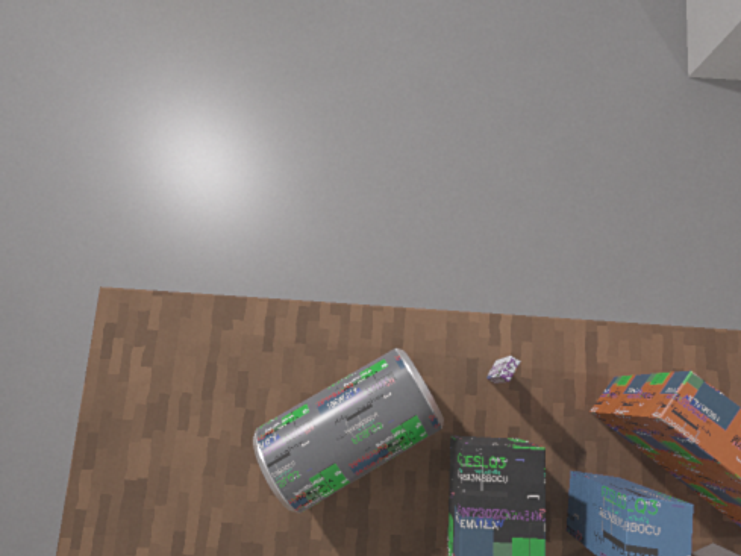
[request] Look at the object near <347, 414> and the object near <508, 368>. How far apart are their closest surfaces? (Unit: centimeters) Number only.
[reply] 4.7
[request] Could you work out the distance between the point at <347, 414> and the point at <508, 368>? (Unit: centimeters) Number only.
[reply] 11.4
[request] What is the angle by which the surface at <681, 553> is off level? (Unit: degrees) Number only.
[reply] 0
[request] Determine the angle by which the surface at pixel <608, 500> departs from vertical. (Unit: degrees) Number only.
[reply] 0
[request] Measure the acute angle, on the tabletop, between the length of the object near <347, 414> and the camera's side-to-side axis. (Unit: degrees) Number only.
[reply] 30
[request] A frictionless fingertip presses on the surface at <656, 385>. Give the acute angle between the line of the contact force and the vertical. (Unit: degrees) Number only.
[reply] 90
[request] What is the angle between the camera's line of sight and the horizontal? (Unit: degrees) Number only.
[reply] 78
